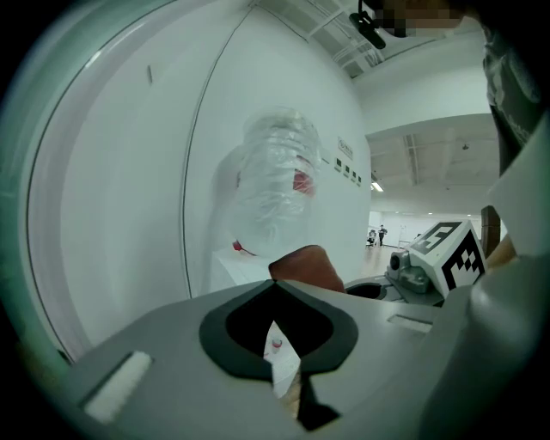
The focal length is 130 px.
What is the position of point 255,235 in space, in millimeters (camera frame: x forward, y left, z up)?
(325, 46, -46)

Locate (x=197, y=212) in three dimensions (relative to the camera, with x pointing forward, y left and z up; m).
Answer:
(0.402, 0.259, 0.017)

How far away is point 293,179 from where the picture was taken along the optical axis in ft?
1.004

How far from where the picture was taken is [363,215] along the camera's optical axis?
112.2cm

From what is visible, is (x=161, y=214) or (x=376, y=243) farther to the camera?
(x=376, y=243)

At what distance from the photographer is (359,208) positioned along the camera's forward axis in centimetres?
106.1

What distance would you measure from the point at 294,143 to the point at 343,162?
2.519 ft

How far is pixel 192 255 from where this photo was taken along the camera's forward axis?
401 millimetres

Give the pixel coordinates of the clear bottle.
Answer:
(276, 186)

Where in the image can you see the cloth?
(305, 265)

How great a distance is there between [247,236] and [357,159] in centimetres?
121.7

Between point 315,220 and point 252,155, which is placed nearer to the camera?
point 252,155

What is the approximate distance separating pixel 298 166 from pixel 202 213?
1.125 feet

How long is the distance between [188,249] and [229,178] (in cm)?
29.3

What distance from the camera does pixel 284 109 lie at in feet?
0.962

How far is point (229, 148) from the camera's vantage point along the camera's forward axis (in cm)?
44.0

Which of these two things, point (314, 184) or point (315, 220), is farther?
point (315, 220)

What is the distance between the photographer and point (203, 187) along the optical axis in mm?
406

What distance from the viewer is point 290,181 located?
30.3cm
